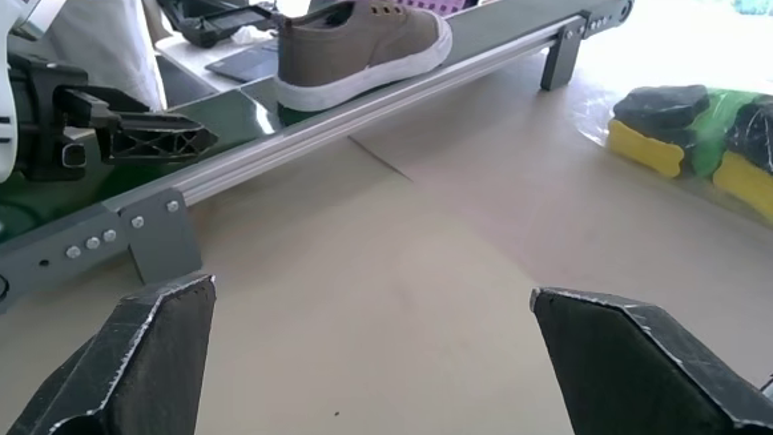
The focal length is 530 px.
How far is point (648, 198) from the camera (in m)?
0.42
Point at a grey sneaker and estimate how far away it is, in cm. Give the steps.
Position in the image: (349, 49)
Edge pixels: (343, 1), (372, 88)
Apparent size = √((372 − 343)² + (88 − 1)²) = 92 px
True size ≈ 6.4 cm
Depth = focal length × true size ÷ apparent size = 530 × 6.4 ÷ 92 = 36.9 cm
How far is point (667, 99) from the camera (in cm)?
42.2
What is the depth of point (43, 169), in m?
0.27
